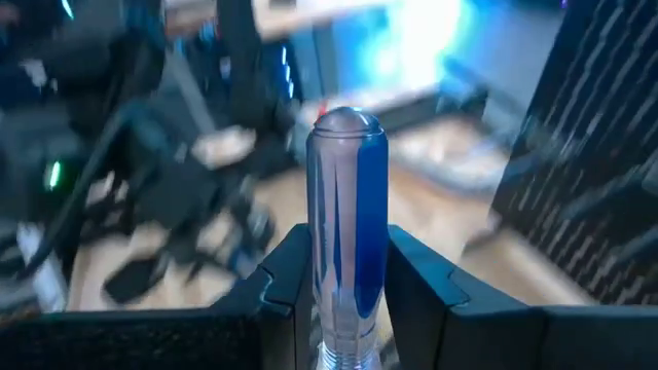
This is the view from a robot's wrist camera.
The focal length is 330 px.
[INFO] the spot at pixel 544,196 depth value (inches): 14
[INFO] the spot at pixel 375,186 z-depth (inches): 3
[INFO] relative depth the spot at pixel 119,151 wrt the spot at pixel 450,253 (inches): -8
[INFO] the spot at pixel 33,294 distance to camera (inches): 19
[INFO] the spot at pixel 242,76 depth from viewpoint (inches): 19
